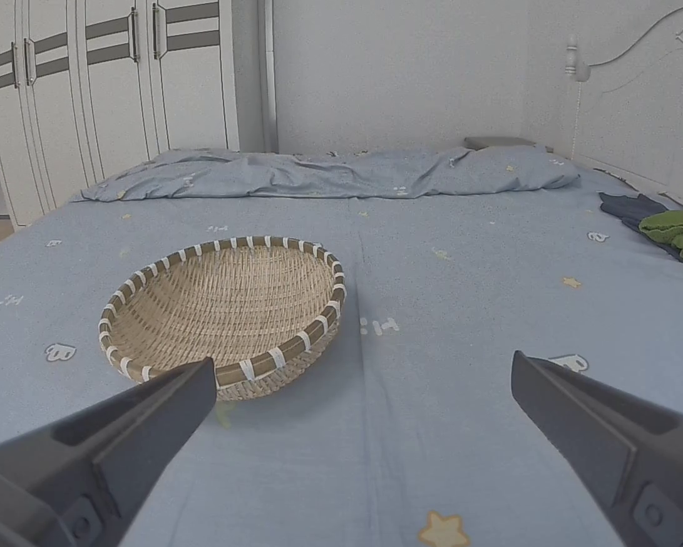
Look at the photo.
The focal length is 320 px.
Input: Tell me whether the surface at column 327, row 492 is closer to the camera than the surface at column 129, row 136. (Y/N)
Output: Y
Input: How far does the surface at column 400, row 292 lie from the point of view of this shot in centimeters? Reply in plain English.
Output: The camera sees the surface at column 400, row 292 at a depth of 47.1 centimeters.
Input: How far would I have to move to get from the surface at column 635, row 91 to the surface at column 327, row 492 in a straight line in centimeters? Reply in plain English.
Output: The real-world distance between the surface at column 635, row 91 and the surface at column 327, row 492 is approximately 143.8 centimeters.
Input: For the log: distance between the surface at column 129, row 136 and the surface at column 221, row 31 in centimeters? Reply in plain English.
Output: Taking depth into account, the surface at column 129, row 136 and the surface at column 221, row 31 are 63.6 centimeters apart.
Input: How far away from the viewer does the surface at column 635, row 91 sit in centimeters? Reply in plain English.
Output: Measured from the camera, the surface at column 635, row 91 is 77.7 centimeters away.
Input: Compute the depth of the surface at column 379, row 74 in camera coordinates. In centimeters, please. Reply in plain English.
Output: The z-distance from the camera to the surface at column 379, row 74 is 156.7 centimeters.
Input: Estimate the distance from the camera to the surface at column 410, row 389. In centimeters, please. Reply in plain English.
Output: The scene depth at the surface at column 410, row 389 is 33.0 centimeters.
